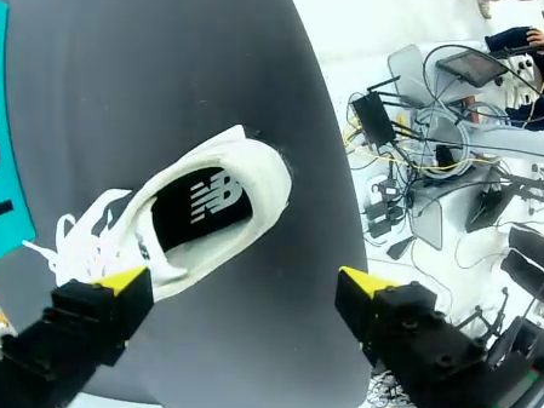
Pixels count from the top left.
**Is the gap between the camera and the dark insole at (202, 206) smaller than 9 centimetres?**
No.

**How far into the scene is the surface at (319, 331), counting from the camera? Tell me briefly.**
About 31.4 centimetres from the camera.

**Which one is farther, camera-wise: the surface at (451, 275) or the surface at (423, 81)? Tell me briefly.**
The surface at (451, 275) is deeper.

